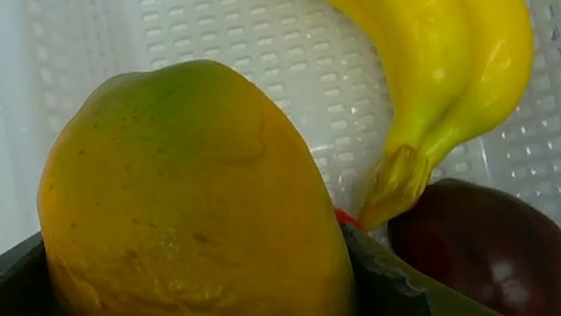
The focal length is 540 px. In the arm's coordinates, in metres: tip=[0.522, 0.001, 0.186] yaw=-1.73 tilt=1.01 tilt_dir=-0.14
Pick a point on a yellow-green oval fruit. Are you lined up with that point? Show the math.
Yellow-green oval fruit: pixel (199, 290)
Going straight down, the gripper lands at: (210, 233)
Offset right in the image ~ 0.003 m
Offset up in the image ~ -0.011 m
Image right, in the arm's axes = (cos(yaw), sin(yaw)) = (cos(-1.73), sin(-1.73)) = (-0.159, -0.987)
Image up, in the arm's axes = (-sin(yaw), cos(yaw)) = (0.987, -0.159)
Move = offset right * image right + offset up * image up = 0.003 * (-0.159, -0.987) + (-0.011) * (0.987, -0.159) = (-0.011, -0.001) m
Goal = tip + move = (0.522, 0.001) + (-0.011, -0.001) = (0.511, 0.000) m
Distance to move = sqrt((-0.011)**2 + (-0.001)**2) = 0.011 m
Lined up (within 0.02 m)? 0.011 < 0.02, so yes
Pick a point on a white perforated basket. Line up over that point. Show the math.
White perforated basket: pixel (54, 0)
Going straight down, the gripper lands at: (210, 233)
Offset right in the image ~ -0.079 m
Offset up in the image ~ 0.106 m
Image right, in the arm's axes = (cos(yaw), sin(yaw)) = (cos(-1.73), sin(-1.73)) = (-0.159, -0.987)
Image up, in the arm's axes = (-sin(yaw), cos(yaw)) = (0.987, -0.159)
Move = offset right * image right + offset up * image up = -0.079 * (-0.159, -0.987) + 0.106 * (0.987, -0.159) = (0.117, 0.061) m
Goal = tip + move = (0.522, 0.001) + (0.117, 0.061) = (0.639, 0.062) m
Distance to move = sqrt(0.117**2 + 0.061**2) = 0.132 m
Lined up before the move (within 0.02 m)? 0.132 >= 0.02, so no
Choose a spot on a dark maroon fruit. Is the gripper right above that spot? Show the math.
Dark maroon fruit: pixel (488, 249)
Going straight down, the gripper lands at: (210, 233)
Offset right in the image ~ 0.115 m
Offset up in the image ~ -0.005 m
Image right, in the arm's axes = (cos(yaw), sin(yaw)) = (cos(-1.73), sin(-1.73)) = (-0.159, -0.987)
Image up, in the arm's axes = (-sin(yaw), cos(yaw)) = (0.987, -0.159)
Move = offset right * image right + offset up * image up = 0.115 * (-0.159, -0.987) + (-0.005) * (0.987, -0.159) = (-0.023, -0.113) m
Goal = tip + move = (0.522, 0.001) + (-0.023, -0.113) = (0.499, -0.112) m
Distance to move = sqrt((-0.023)**2 + (-0.113)**2) = 0.115 m
Lined up (within 0.02 m)? 0.115 >= 0.02, so no
